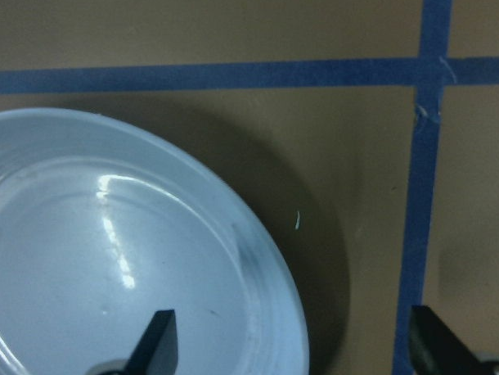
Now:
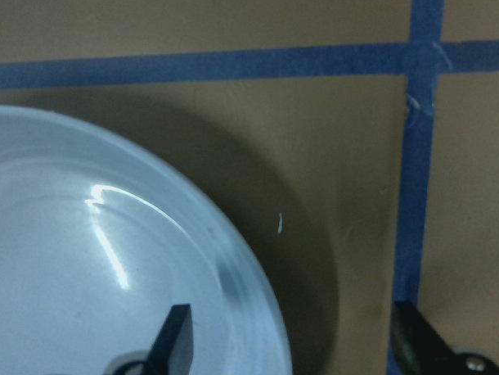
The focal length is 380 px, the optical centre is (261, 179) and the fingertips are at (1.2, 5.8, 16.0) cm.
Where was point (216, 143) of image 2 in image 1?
[241, 146]
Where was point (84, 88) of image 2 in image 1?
[122, 93]
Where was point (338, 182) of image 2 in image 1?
[352, 182]
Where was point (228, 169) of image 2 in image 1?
[252, 169]
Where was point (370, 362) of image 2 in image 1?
[378, 351]
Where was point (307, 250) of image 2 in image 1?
[322, 245]
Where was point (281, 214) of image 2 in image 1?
[299, 211]
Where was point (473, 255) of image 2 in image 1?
[474, 250]
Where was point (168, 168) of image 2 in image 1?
[203, 167]
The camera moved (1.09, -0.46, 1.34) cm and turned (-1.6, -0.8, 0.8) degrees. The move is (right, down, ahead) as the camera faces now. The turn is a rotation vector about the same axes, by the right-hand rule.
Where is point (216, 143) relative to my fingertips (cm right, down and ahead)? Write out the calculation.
Same point in image 1: (241, 146)
Lens distortion: small
With the camera's turn undone = (241, 146) rotated by (1.6, 0.8, -0.8) degrees = (246, 136)
Shift in x = 246 - 216 = 30 px
Pixels from centre = 246 - 261 = -15 px
Depth = (focal length · move right - pixels from centre · move ahead) / shift = (380 · 1.09 - (-15) · 1.34) / 30 = (414.2 - (-20.1)) / 30 = 434.3 / 30 = 14.5 cm
Right of the camera = (x - centre x) · depth / focal length = (216 - 261) · 14.5 / 380 = -1.7 cm
Down from the camera = (y - centre y) · depth / focal length = (143 - 179) · 14.5 / 380 = -1.4 cm
From the fingertips = (right, down, depth) - fingertips = (-1.7, -1.4, 14.5) - (1.2, 5.8, 16.0) = (-2.9, -7.2, -1.5) cm
Would closing now pinch that exact spot? no
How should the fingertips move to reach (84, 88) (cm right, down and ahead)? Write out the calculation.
Same point in image 1: (122, 93)
Lens distortion: small
With the camera's turn undone = (122, 93) rotated by (1.6, 0.8, -0.8) degrees = (126, 84)
Shift in x = 126 - 84 = 42 px
Pixels from centre = 126 - 261 = -135 px
Depth = (focal length · move right - pixels from centre · move ahead) / shift = (380 · 1.09 - (-135) · 1.34) / 42 = (414.2 - (-180.9)) / 42 = 595.1 / 42 = 14.2 cm
Right of the camera = (x - centre x) · depth / focal length = (84 - 261) · 14.2 / 380 = -6.6 cm
Down from the camera = (y - centre y) · depth / focal length = (88 - 179) · 14.2 / 380 = -3.4 cm
From the fingertips = (right, down, depth) - fingertips = (-6.6, -3.4, 14.2) - (1.2, 5.8, 16.0) = (-7.8, -9.2, -1.8) cm
Would closing now pinch that exact spot? no
